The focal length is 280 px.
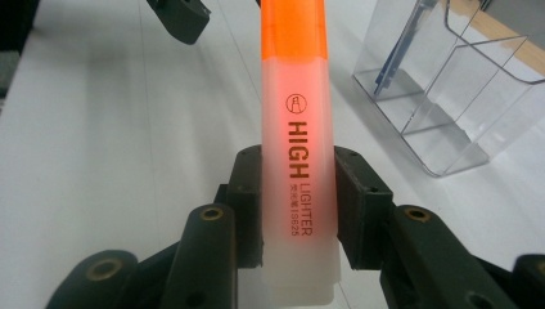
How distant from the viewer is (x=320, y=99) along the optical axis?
84mm

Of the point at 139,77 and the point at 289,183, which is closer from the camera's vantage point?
the point at 289,183

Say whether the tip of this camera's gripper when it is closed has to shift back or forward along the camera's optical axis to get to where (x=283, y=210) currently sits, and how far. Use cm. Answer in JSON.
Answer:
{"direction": "back", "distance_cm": 3.5}

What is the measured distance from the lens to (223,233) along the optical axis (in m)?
0.062

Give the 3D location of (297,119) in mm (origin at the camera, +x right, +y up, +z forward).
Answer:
(7, 10, 80)

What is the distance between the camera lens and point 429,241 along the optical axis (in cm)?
6.0

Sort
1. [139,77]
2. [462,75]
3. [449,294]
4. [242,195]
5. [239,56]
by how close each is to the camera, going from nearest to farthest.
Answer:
[449,294]
[242,195]
[462,75]
[139,77]
[239,56]

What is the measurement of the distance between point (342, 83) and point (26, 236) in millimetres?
259

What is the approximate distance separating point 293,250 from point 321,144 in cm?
3.1

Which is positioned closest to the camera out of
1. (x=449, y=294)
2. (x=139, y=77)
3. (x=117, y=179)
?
(x=449, y=294)

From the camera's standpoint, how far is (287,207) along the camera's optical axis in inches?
3.06

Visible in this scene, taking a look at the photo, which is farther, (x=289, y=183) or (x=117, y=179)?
(x=117, y=179)

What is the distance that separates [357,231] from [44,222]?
184 mm

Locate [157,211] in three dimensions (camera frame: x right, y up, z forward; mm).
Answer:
(-71, -36, 174)

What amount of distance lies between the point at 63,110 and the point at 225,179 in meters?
0.147

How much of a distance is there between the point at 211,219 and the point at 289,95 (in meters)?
0.041

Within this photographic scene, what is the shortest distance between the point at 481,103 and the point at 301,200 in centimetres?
14.0

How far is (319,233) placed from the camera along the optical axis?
0.079m

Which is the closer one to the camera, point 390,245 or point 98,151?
point 390,245

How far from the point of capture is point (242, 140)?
213 millimetres

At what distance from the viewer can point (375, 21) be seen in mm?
222

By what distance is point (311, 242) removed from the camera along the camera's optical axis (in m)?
0.078

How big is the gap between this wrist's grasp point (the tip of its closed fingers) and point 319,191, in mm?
32

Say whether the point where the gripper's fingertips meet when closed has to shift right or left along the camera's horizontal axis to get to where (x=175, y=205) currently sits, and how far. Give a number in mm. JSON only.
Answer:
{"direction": "left", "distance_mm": 70}

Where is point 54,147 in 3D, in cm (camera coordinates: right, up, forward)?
(-15.5, 0.5, 19.8)

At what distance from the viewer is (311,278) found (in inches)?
3.08

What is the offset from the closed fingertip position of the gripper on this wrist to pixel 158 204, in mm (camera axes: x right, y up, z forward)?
(-81, -25, 65)
